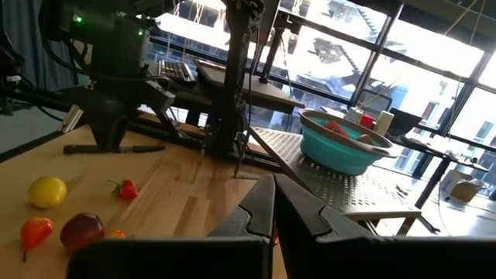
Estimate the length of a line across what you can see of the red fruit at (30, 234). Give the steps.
Actual size ≈ 2.7 cm
Opposite edges: (22, 227), (39, 243)
Size in the image = √((39 − 22)² + (243 − 227)²) = 23 px
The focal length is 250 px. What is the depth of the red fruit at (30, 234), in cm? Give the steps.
Depth = focal length × actual size / size in the image = 250 × 2.7 / 23 = 29.3 cm
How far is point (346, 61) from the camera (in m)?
3.298
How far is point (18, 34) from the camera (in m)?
2.195
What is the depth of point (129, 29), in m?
0.355
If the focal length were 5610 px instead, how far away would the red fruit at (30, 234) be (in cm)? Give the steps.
Depth = focal length × actual size / size in the image = 5610 × 2.7 / 23 = 658.6 cm
